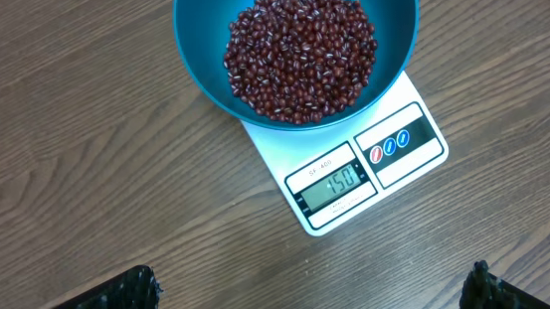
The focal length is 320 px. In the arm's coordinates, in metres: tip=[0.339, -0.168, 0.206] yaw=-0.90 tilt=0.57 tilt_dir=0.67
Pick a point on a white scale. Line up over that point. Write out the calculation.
White scale: at (343, 164)
Going straight down, the gripper lands at: (313, 233)
Offset right in the image ~ 0.027 m
Offset up in the image ~ 0.063 m
Image right, in the arm's axes = (cos(yaw), sin(yaw)) = (cos(-0.90), sin(-0.90)) = (0.622, -0.783)
Image up, in the arm's axes = (-sin(yaw), cos(yaw)) = (0.783, 0.622)
Move = offset right * image right + offset up * image up = 0.027 * (0.622, -0.783) + 0.063 * (0.783, 0.622) = (0.066, 0.018) m
Goal = tip + move = (0.339, -0.168) + (0.066, 0.018) = (0.405, -0.150) m
Length of the move = sqrt(0.066**2 + 0.018**2) = 0.068 m
Lined up before moving (within 0.02 m)? 0.068 >= 0.02, so no
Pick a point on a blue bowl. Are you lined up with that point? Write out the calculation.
Blue bowl: at (206, 10)
Going straight down, the gripper lands at: (313, 233)
Offset right in the image ~ -0.083 m
Offset up in the image ~ 0.173 m
Image right, in the arm's axes = (cos(yaw), sin(yaw)) = (cos(-0.90), sin(-0.90)) = (0.622, -0.783)
Image up, in the arm's axes = (-sin(yaw), cos(yaw)) = (0.783, 0.622)
Move = offset right * image right + offset up * image up = -0.083 * (0.622, -0.783) + 0.173 * (0.783, 0.622) = (0.084, 0.173) m
Goal = tip + move = (0.339, -0.168) + (0.084, 0.173) = (0.423, 0.005) m
Length of the move = sqrt(0.084**2 + 0.173**2) = 0.192 m
Lined up (within 0.02 m)? 0.192 >= 0.02, so no
